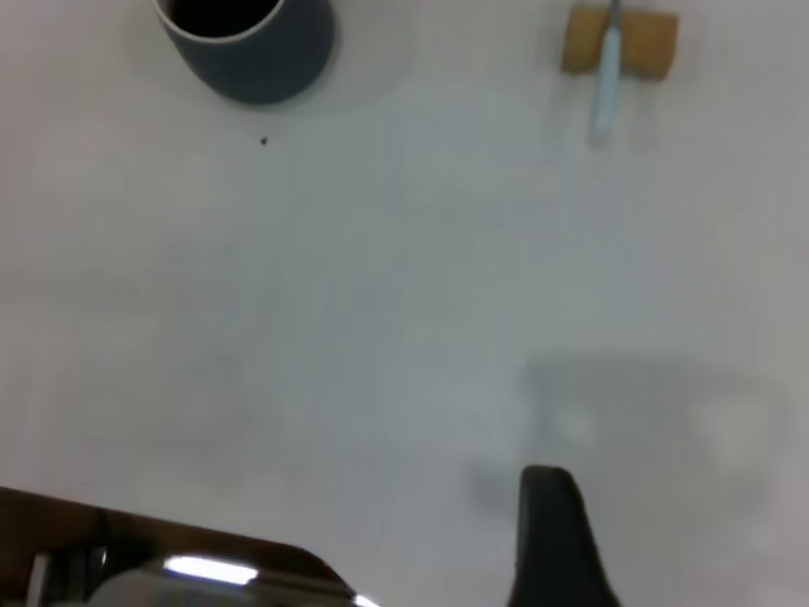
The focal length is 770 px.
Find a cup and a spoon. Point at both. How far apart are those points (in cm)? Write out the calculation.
Cup: pixel (253, 52), depth ≈ 43.3 cm
Spoon: pixel (608, 76), depth ≈ 45.3 cm
Difference in the image plane ≈ 20.4 cm
Depth difference = 45.3 - 43.3 = 2.0 cm
Straight-line distance = sqrt(difference in the image plane^2 + depth difference^2) = sqrt(20.4^2 + 2.0^2) = 20.5 cm
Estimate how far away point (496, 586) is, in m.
0.447
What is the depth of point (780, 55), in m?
0.472
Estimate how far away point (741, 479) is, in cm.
44.1
